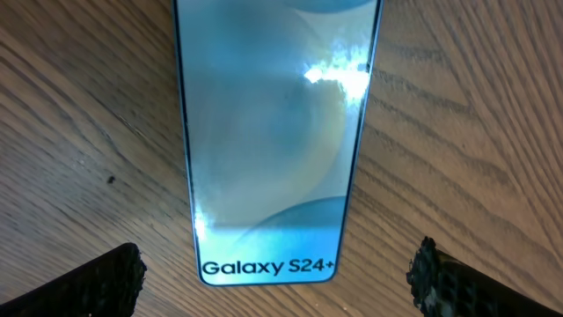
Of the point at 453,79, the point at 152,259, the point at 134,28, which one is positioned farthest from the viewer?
the point at 152,259

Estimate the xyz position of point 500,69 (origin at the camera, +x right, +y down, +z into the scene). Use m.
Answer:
(0.098, -0.040, 0.128)

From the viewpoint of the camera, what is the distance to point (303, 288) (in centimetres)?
17.1

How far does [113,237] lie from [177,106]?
7.8 centimetres

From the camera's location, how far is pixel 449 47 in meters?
0.121

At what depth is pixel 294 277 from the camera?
0.155 m

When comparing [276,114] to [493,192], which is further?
[493,192]

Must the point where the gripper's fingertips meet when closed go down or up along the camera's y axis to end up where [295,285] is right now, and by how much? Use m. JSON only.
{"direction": "down", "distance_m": 0.042}

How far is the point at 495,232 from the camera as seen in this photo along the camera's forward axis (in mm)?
169

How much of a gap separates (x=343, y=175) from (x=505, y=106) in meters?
0.086

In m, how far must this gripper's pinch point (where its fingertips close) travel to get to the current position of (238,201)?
0.044

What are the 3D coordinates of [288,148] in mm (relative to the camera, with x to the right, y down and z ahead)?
(2, -5, 123)

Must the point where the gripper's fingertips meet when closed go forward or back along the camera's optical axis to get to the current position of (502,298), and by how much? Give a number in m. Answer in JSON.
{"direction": "back", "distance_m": 0.033}

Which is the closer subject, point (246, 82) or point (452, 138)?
point (246, 82)

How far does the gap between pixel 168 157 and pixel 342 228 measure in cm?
9.0

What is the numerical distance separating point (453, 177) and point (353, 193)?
5.4 centimetres

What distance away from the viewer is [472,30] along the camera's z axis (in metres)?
0.119

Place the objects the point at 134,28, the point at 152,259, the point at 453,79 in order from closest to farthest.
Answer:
the point at 134,28 → the point at 453,79 → the point at 152,259

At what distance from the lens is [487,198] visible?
0.517 feet

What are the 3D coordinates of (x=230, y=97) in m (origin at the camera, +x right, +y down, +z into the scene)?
(-0.021, -0.024, 0.112)

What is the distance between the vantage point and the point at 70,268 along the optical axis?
0.149 metres

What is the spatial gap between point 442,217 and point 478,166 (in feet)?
0.111

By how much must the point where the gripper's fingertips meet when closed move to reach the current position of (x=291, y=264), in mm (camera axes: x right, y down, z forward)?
(6, 22, 55)

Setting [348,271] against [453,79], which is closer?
[453,79]

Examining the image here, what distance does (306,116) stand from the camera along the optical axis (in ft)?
0.385

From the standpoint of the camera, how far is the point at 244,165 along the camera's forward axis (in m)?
0.125

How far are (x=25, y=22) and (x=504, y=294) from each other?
6.63 inches
